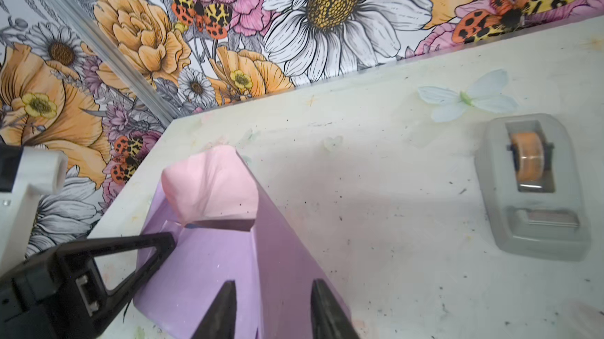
Q1. Lateral offset direction of the tape dispenser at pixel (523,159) relative to the TCP: left or right?
A1. right

Q2. Along the gripper's axis, how far is the tape dispenser ahead of the jaws? Report lengths in cm. A rough figure will do.
A2. approx. 12 cm

